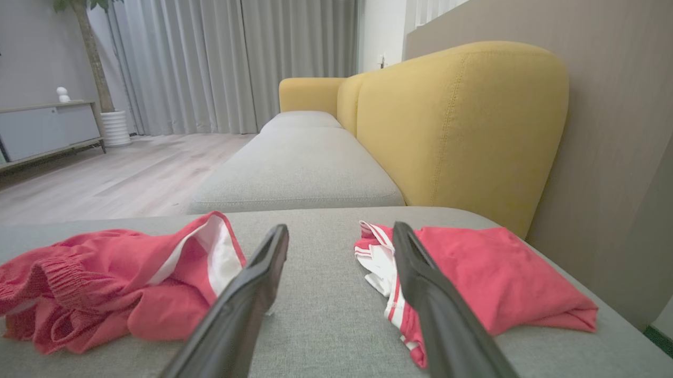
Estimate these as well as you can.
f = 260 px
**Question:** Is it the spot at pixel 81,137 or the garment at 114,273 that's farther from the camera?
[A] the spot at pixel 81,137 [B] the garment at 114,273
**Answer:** [A]

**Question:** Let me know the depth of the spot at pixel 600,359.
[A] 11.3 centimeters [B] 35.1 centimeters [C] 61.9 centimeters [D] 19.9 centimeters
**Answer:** [D]

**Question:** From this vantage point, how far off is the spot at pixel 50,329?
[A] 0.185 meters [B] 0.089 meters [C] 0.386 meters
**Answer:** [A]

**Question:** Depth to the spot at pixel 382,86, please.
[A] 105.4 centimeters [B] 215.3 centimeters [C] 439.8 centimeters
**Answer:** [A]

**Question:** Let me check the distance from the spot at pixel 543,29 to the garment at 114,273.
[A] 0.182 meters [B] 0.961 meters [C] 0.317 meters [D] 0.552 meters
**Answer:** [B]

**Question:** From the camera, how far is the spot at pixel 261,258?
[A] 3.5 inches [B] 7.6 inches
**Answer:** [A]

